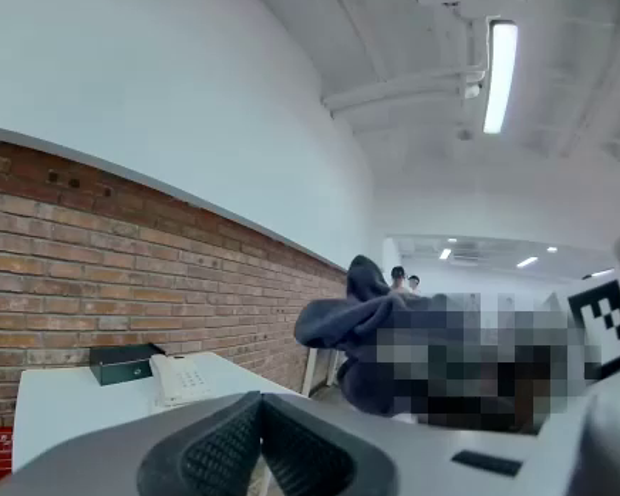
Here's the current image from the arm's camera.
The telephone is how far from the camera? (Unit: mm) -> 501
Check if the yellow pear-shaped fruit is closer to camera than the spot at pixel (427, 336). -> Not visible.
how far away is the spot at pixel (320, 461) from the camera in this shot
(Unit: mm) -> 56
